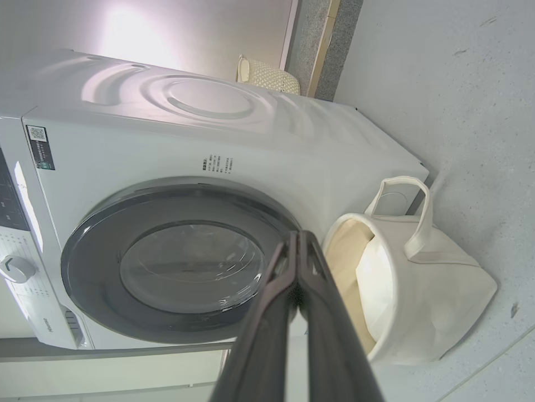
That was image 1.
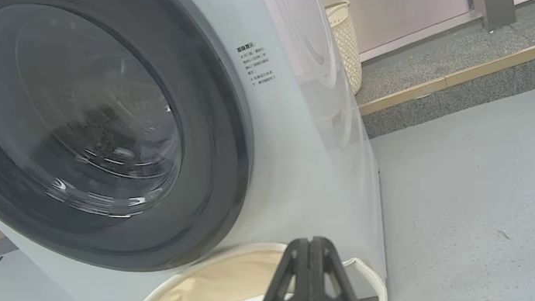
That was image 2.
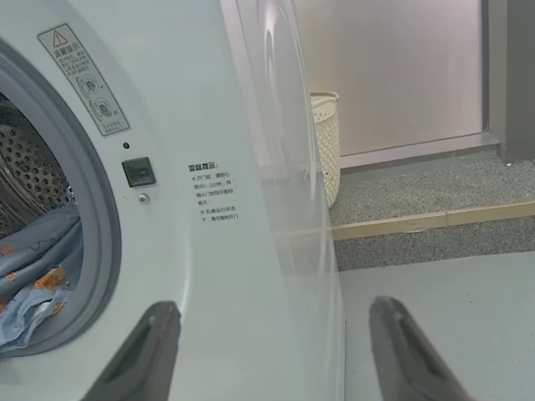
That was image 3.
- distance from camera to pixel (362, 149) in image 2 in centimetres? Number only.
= 80.1
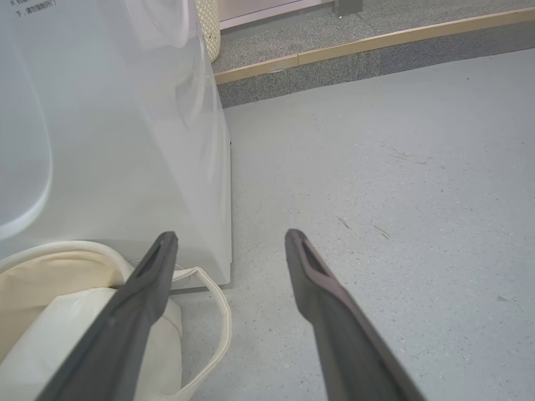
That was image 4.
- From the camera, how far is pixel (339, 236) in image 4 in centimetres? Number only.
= 54.6
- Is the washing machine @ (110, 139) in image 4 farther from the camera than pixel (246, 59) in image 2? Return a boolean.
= False
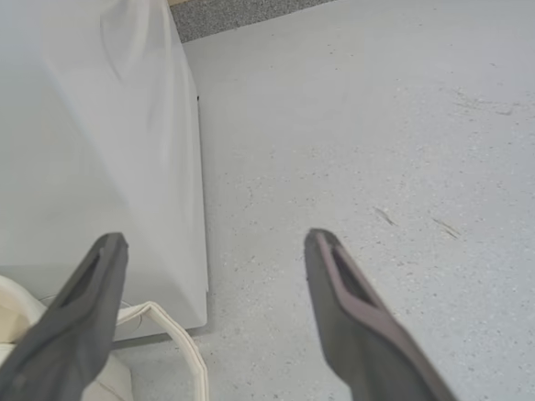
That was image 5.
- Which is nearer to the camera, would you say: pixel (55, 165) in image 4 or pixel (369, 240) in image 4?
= pixel (55, 165) in image 4
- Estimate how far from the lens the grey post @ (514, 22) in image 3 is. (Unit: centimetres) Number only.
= 108.8
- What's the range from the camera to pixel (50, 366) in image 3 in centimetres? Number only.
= 51.1
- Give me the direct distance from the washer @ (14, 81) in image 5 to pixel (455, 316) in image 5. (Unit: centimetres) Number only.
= 45.2
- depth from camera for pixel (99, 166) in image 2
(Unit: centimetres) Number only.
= 62.9
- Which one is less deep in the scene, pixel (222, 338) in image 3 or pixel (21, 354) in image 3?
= pixel (222, 338) in image 3
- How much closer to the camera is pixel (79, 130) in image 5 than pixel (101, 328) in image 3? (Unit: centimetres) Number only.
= 21.7
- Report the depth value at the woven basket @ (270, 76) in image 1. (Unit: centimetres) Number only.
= 107.0
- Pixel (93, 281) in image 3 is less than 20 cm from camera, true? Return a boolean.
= False
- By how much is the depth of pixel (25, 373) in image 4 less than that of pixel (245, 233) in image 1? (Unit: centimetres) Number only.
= 21.8
